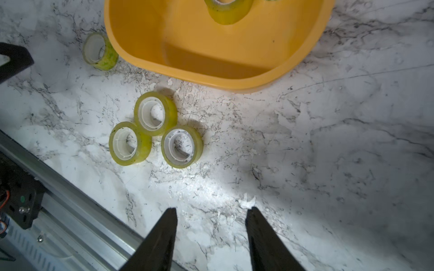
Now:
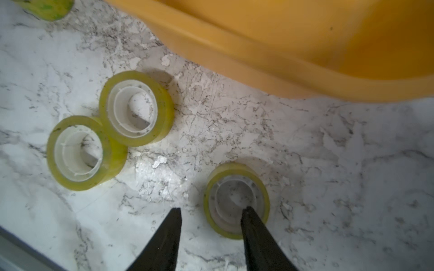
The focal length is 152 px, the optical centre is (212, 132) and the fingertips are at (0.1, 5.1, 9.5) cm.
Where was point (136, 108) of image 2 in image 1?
[155, 114]
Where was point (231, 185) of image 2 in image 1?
[216, 158]
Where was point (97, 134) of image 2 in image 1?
[134, 131]
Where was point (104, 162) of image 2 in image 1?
[138, 147]
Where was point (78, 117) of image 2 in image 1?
[123, 123]
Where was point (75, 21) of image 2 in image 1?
[119, 67]
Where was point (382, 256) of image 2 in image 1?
[337, 205]
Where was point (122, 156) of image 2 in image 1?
[149, 145]
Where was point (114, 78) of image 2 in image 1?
[140, 97]
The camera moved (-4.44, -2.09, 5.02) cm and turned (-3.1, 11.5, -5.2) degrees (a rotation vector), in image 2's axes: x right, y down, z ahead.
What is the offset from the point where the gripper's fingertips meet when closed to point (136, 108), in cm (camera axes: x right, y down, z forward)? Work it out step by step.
In image 1: (155, 114)
Lens distortion: small
With the camera's turn undone = (155, 114) rotated by (3.1, -11.5, 5.2) degrees = (119, 96)
Shift in x = 119 - 136 = -17 px
Pixels from centre = 119 - 212 = -93 px
Depth = (focal length * move right - pixels from centre * move ahead) / shift = (152 * (-4.44) - (-93) * 5.02) / (-17) = (-674.88 - (-466.86)) / (-17) = -208.02 / (-17) = 12.2 cm
Right of the camera = (x - centre x) * depth / focal length = (136 - 212) * 12.2 / 152 = -6.1 cm
Down from the camera = (y - centre y) * depth / focal length = (108 - 132) * 12.2 / 152 = -1.9 cm
From the fingertips = (right, down, depth) - fingertips = (-6.1, -1.9, 12.2) - (0.1, 5.1, 9.5) = (-6.2, -7.0, 2.7) cm
Would the fingertips close on that exact spot? no
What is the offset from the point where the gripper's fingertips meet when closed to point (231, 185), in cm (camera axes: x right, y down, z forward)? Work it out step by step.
In image 1: (216, 158)
Lens distortion: small
With the camera's turn undone = (216, 158) rotated by (3.1, -11.5, 5.2) degrees = (183, 149)
Shift in x = 183 - 231 = -48 px
Pixels from centre = 183 - 212 = -29 px
Depth = (focal length * move right - pixels from centre * move ahead) / shift = (152 * (-4.44) - (-29) * 5.02) / (-48) = (-674.88 - (-145.58)) / (-48) = -529.3 / (-48) = 11.0 cm
Right of the camera ≈ 1.4 cm
Down from the camera ≈ 3.5 cm
From the fingertips = (right, down, depth) - fingertips = (1.4, 3.5, 11.0) - (0.1, 5.1, 9.5) = (1.3, -1.6, 1.5) cm
Would the fingertips close on that exact spot? no
